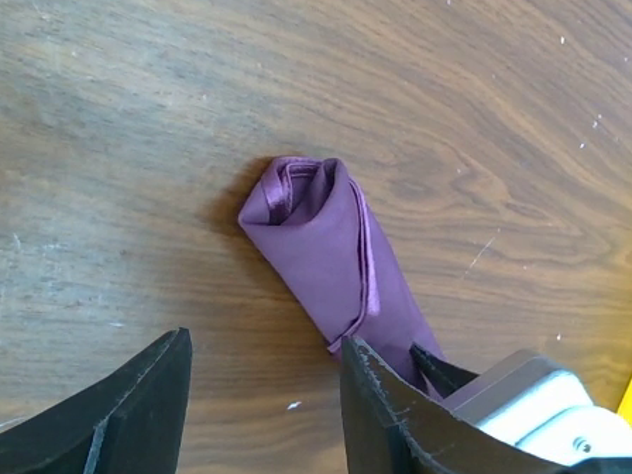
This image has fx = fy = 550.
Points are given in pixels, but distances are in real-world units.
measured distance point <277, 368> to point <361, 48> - 17 cm.
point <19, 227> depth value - 20 cm.
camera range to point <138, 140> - 21 cm.
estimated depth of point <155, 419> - 10 cm.
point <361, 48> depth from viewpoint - 27 cm.
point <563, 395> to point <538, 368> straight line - 1 cm.
